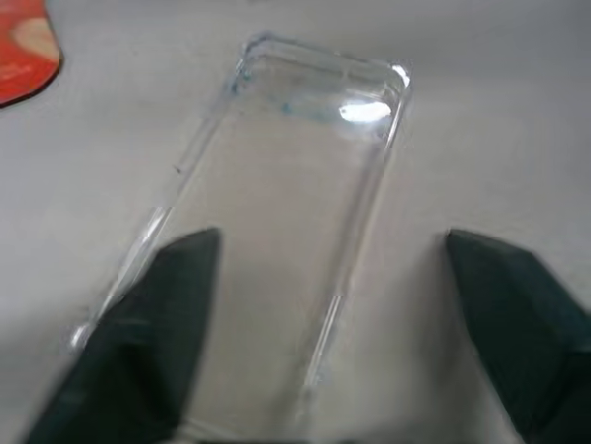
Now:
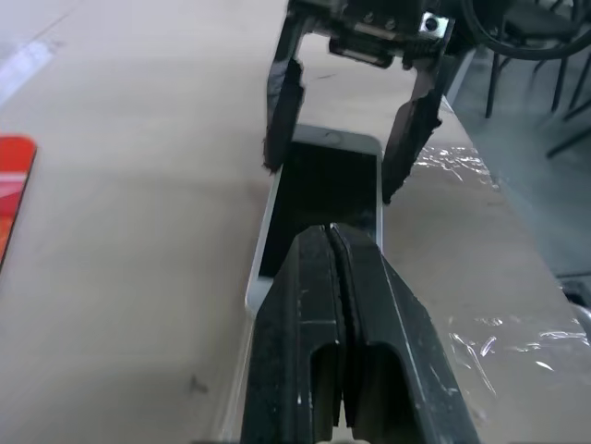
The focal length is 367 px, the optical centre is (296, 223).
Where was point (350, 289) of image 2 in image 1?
on the gripper
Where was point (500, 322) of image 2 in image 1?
out of view
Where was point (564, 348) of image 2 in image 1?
out of view
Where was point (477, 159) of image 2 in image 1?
out of view
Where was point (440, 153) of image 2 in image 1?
out of view
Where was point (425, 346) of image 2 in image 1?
on the gripper
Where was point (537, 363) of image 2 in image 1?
out of view
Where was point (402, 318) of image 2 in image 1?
on the gripper
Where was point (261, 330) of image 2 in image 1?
on the gripper
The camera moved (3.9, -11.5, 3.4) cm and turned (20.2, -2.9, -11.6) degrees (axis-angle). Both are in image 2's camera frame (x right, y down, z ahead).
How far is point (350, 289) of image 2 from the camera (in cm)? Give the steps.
Same point in image 1: it moves with the camera, so can't triangulate
Estimated depth ≈ 6.6 cm
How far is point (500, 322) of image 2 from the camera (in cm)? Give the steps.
Same point in image 1: out of view, so can't triangulate
Estimated depth ≈ 17.2 cm
